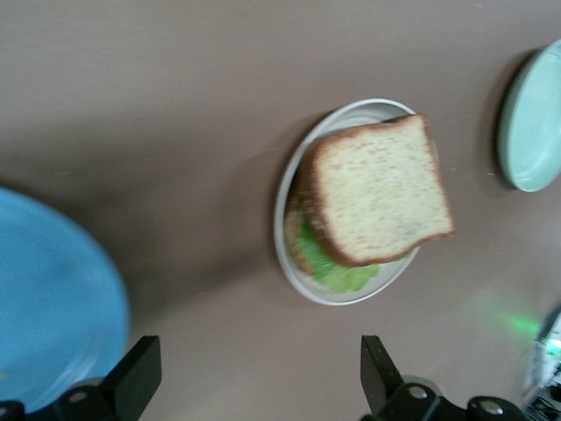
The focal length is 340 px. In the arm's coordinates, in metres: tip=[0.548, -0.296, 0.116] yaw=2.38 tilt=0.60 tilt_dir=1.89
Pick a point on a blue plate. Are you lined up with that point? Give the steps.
Blue plate: at (44, 297)
Spot straight below the gripper: (186, 246)
Gap right in the picture: about -0.097 m
Gap up in the picture: about -0.010 m
Picture right, in the arm's axes = (cos(yaw), sin(yaw)) = (cos(2.38), sin(2.38)) = (-0.724, 0.690)
Picture up, in the arm's axes = (-sin(yaw), cos(yaw)) = (-0.690, -0.724)
Move = gap right * picture right + gap up * picture up = -0.097 * (-0.724, 0.690) + (-0.010) * (-0.690, -0.724) = (0.077, -0.060) m
New position = tip + move = (0.548, -0.296) + (0.077, -0.060) = (0.625, -0.356) m
Length of the move = sqrt(0.077^2 + (-0.060)^2) = 0.098 m
Lined up (within 0.02 m)? 0.098 >= 0.02, so no
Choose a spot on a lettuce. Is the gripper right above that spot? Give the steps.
Lettuce: at (343, 274)
Spot straight below the gripper: (186, 246)
Gap right in the picture: about 0.130 m
Gap up in the picture: about -0.050 m
Picture right, in the arm's axes = (cos(yaw), sin(yaw)) = (cos(2.38), sin(2.38)) = (-0.724, 0.690)
Picture up, in the arm's axes = (-sin(yaw), cos(yaw)) = (-0.690, -0.724)
Move = gap right * picture right + gap up * picture up = 0.130 * (-0.724, 0.690) + (-0.050) * (-0.690, -0.724) = (-0.060, 0.126) m
New position = tip + move = (0.548, -0.296) + (-0.060, 0.126) = (0.488, -0.170) m
Length of the move = sqrt((-0.060)^2 + 0.126^2) = 0.140 m
Lined up (within 0.02 m)? 0.140 >= 0.02, so no
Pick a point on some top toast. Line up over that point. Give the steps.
Top toast: at (378, 189)
Spot straight below the gripper: (186, 246)
Gap right in the picture: about 0.138 m
Gap up in the picture: about 0.039 m
Picture right, in the arm's axes = (cos(yaw), sin(yaw)) = (cos(2.38), sin(2.38)) = (-0.724, 0.690)
Picture up, in the arm's axes = (-sin(yaw), cos(yaw)) = (-0.690, -0.724)
Move = gap right * picture right + gap up * picture up = 0.138 * (-0.724, 0.690) + 0.039 * (-0.690, -0.724) = (-0.127, 0.067) m
New position = tip + move = (0.548, -0.296) + (-0.127, 0.067) = (0.421, -0.229) m
Length of the move = sqrt((-0.127)^2 + 0.067^2) = 0.144 m
Already lined up (within 0.02 m)? 0.144 >= 0.02, so no
